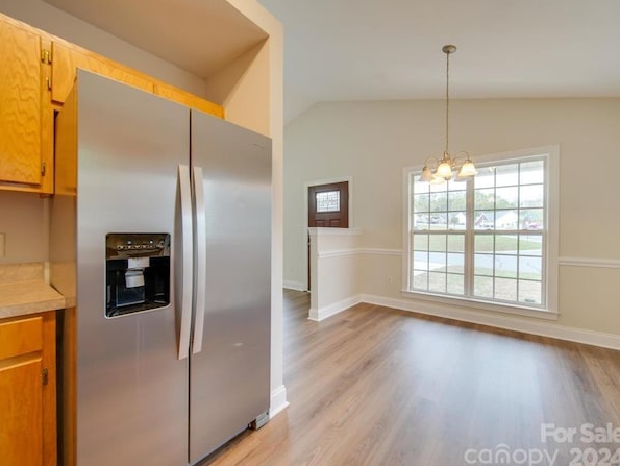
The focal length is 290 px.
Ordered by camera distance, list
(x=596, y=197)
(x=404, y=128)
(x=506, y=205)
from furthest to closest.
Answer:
(x=404, y=128)
(x=506, y=205)
(x=596, y=197)

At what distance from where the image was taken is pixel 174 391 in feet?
4.29

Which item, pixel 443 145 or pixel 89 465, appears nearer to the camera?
pixel 89 465

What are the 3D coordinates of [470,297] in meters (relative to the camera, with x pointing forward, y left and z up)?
(3.81, -2.17, -0.87)

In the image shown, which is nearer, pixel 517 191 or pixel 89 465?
pixel 89 465

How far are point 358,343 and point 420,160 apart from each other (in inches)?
108

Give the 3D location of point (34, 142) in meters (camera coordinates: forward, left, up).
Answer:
(1.34, 1.26, 0.42)

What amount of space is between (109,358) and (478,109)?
14.6ft

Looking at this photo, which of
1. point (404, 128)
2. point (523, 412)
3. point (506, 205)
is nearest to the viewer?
point (523, 412)

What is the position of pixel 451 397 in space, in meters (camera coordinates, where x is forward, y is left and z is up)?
(2.09, -1.05, -1.22)

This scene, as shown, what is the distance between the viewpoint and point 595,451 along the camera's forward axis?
158cm

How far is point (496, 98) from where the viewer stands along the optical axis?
354 cm

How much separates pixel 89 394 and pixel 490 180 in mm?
4309

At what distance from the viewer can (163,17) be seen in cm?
167

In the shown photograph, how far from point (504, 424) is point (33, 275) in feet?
9.50

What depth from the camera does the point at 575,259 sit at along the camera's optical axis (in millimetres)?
3114

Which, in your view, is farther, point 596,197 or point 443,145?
point 443,145

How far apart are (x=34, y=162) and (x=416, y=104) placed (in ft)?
14.2

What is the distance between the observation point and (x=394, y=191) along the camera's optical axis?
4466 mm

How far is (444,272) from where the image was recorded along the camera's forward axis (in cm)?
408

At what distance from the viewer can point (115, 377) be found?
1.13 meters

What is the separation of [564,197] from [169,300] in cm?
403

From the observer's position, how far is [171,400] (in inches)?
51.1
